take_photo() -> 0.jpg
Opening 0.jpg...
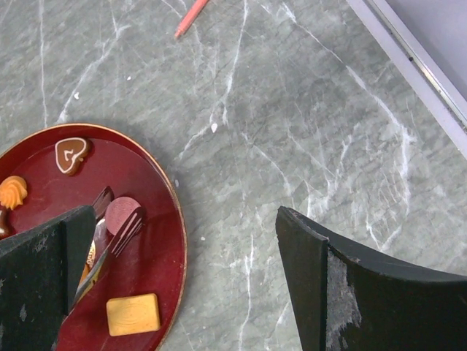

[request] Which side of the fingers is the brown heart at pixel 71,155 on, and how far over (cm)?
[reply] left: 14.7
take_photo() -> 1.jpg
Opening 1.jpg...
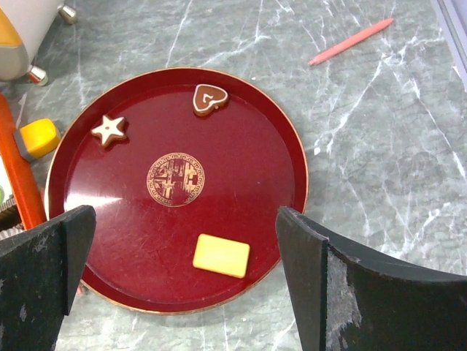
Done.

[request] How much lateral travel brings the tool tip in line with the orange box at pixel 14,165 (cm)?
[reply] left: 20.8
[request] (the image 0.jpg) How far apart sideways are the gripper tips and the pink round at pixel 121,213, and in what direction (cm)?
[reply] left: 7.9
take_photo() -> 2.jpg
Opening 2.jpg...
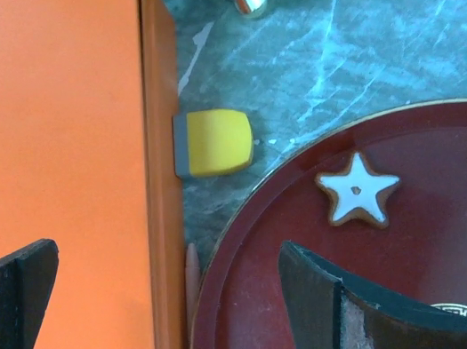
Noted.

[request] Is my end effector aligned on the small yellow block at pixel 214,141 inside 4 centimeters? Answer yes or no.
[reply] No
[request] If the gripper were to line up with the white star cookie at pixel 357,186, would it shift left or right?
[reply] right
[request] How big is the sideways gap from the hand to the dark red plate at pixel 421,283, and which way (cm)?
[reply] right: 14.9
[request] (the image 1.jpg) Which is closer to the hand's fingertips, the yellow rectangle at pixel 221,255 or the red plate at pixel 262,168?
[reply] yellow rectangle
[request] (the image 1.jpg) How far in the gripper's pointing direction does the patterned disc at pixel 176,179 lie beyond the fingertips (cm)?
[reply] 16.1
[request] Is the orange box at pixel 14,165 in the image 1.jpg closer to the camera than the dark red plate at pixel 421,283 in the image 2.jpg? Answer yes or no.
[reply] No
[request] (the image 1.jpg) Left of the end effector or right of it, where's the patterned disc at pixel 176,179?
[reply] left
